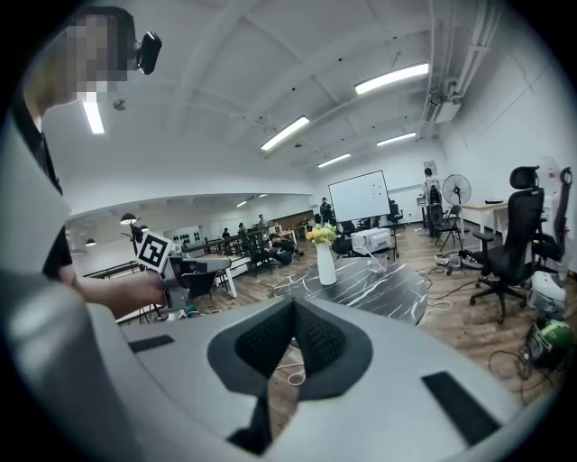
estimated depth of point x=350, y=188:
9.1 ft.
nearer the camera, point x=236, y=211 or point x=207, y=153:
Point x=207, y=153.
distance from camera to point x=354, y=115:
9.2 ft.
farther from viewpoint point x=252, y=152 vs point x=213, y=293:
Point x=252, y=152.
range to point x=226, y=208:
16.9 ft.
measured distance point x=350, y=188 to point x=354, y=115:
7.1 ft.
